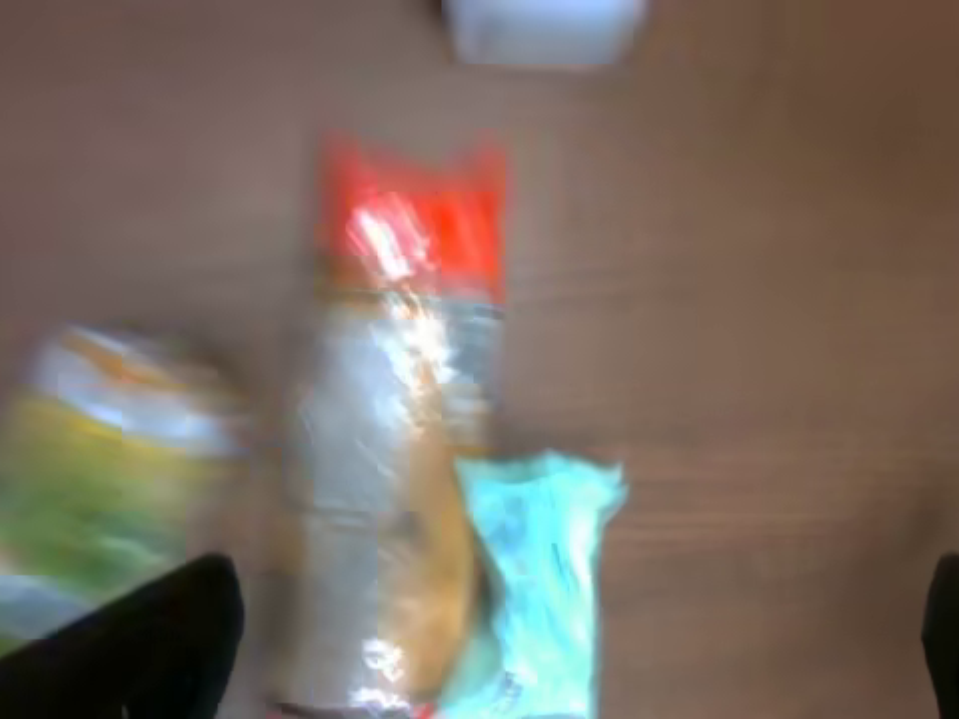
so is the green packet at (64, 528) left of the tool tip or what yep
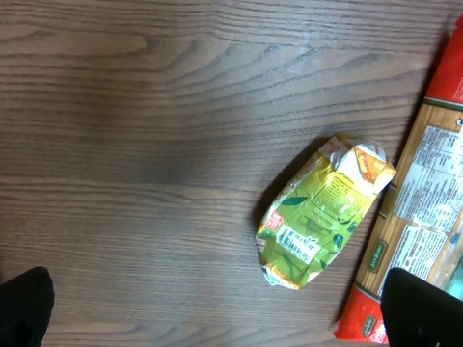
so is the green packet at (321, 203) left of the tool tip or what nope
